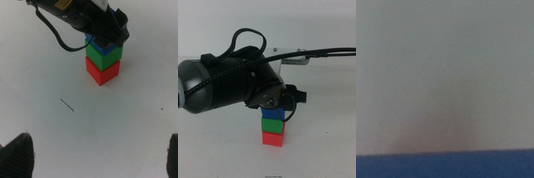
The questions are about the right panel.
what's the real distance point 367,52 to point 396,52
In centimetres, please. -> ~1.3 centimetres
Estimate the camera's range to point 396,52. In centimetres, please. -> ~24.4 centimetres
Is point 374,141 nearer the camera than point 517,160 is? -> no
